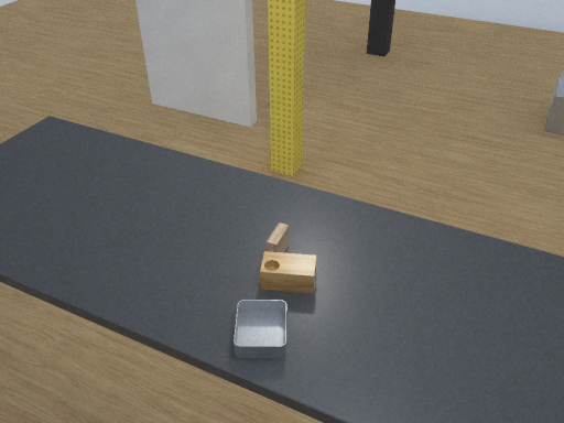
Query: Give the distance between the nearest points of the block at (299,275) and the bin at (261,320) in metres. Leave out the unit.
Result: 0.054
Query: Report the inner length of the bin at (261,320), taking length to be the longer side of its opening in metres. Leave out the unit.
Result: 0.104
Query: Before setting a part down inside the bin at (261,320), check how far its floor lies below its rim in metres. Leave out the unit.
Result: 0.030
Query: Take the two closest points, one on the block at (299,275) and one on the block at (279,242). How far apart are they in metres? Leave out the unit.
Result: 0.013
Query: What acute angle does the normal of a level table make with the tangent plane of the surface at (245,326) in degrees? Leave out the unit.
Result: 89
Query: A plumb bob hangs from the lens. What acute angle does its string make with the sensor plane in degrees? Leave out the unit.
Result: 37
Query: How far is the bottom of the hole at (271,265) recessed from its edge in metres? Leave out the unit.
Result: 0.017
